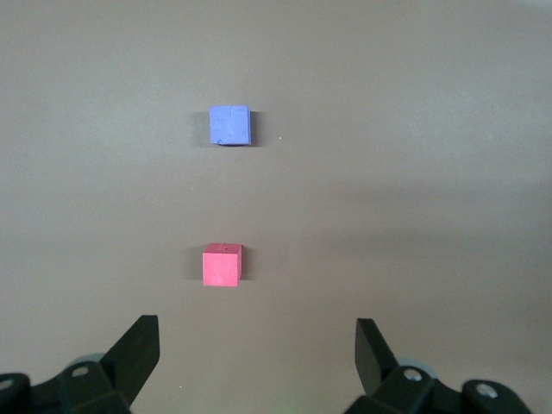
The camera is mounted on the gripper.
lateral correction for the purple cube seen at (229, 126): Left
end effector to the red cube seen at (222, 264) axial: 40.3 cm
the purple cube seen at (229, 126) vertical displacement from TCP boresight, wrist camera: Up: 16.4 cm
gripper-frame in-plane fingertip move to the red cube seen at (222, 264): Left: 8.6 cm, down: 6.5 cm
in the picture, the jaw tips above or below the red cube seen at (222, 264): Below
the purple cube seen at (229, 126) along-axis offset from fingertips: 38.6 cm
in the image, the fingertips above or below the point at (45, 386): Above
